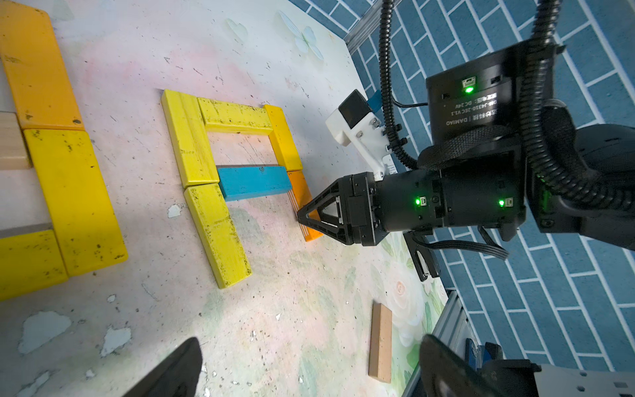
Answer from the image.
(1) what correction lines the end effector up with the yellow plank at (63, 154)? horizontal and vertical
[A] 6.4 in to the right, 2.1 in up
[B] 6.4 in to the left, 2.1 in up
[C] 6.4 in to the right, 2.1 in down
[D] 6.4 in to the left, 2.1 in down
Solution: [B]
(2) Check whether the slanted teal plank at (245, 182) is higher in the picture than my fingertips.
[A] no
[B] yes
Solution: [B]
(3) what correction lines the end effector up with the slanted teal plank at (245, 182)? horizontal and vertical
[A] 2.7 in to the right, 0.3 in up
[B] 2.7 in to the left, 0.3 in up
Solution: [B]
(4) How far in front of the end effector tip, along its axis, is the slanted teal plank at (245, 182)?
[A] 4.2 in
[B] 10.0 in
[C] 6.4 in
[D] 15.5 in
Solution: [C]
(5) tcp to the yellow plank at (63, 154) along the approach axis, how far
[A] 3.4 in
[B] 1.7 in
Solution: [A]
